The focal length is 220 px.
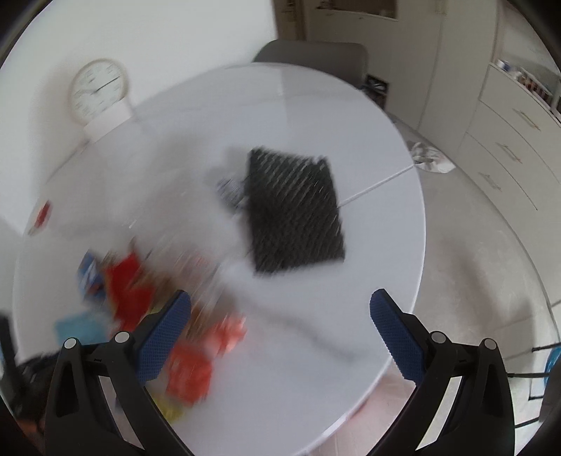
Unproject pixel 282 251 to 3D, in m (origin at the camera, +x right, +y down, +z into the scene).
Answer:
(0.002, 0.020, 0.213)

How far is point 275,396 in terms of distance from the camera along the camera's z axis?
0.161m

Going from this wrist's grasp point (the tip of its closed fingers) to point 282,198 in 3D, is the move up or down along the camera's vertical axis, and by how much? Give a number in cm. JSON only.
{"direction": "up", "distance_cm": 7.1}

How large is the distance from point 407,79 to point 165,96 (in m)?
1.722

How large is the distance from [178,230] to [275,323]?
6.88 inches

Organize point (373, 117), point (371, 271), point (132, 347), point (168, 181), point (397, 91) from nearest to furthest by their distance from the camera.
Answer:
point (132, 347) < point (371, 271) < point (168, 181) < point (373, 117) < point (397, 91)

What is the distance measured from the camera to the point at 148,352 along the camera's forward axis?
0.202 ft

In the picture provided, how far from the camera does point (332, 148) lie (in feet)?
1.049

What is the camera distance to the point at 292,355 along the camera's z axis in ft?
0.595

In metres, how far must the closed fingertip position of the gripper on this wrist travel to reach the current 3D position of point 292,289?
0.090

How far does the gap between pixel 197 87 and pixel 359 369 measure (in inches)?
32.13

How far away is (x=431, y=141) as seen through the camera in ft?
4.421

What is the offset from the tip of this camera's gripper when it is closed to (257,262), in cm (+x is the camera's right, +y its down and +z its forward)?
(-2.4, -0.6, 8.6)

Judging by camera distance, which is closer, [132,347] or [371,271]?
[132,347]

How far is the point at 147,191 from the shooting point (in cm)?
31.8

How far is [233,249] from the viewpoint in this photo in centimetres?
24.6

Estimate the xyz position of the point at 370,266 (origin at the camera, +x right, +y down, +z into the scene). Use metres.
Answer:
(0.098, 0.038, 0.218)

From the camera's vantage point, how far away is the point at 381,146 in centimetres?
31.6

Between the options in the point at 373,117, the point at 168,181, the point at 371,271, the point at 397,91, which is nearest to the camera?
the point at 371,271

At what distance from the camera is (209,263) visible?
9.42 inches

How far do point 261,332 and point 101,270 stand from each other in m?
0.214

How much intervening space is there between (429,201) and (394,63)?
1197 mm

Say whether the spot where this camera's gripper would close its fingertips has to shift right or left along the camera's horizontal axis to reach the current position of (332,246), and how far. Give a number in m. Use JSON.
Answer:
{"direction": "right", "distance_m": 0.053}

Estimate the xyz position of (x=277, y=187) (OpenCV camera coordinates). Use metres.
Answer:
(-0.003, -0.046, 0.220)

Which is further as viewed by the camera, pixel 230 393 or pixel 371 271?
pixel 371 271

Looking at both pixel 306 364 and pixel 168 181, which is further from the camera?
pixel 168 181

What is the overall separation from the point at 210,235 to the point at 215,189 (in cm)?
7.6
